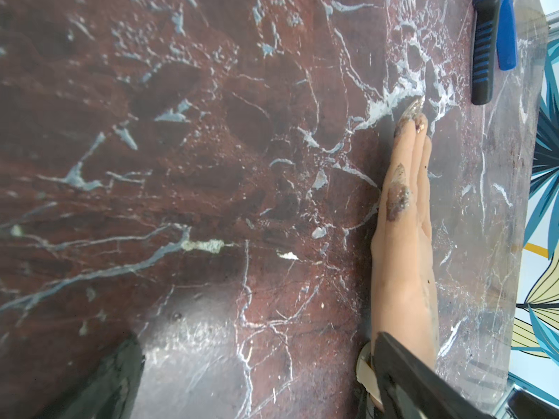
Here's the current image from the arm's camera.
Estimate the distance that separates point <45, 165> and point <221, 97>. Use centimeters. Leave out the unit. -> 7.3
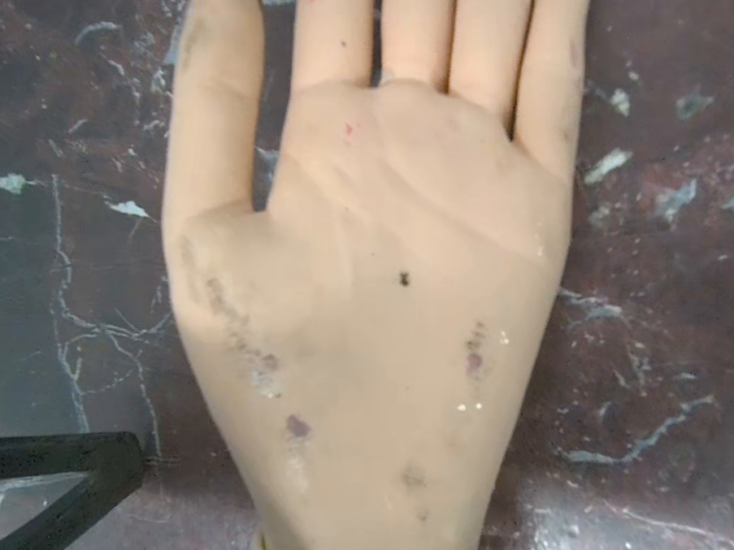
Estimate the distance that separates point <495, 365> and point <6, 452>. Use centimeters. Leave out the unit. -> 13.8
